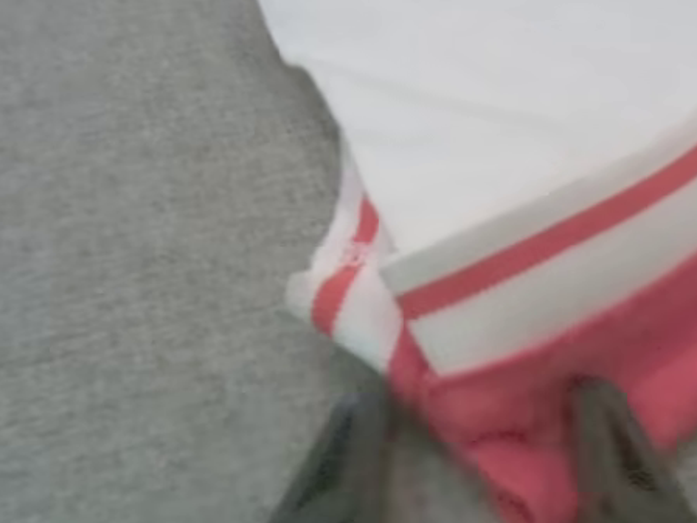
How distant is pixel (59, 514) from pixel (666, 140), in metres? Round it.
=> 0.10 m
Let me know the depth of pixel (73, 497). Use metres. Round it.
=> 0.10 m
What's the extra depth of pixel (228, 200) beyond pixel (59, 514), in metres? Round it.
=> 0.04 m
How far does pixel (666, 140) lie from the point of view of this shot, in metres? Round it.
=> 0.11 m
For this image, determine the depth of pixel (253, 103). Use metres. Round it.
=> 0.15 m
Is pixel (191, 472) in excess of 0.07 m from the lens? (yes/no)
=> Yes
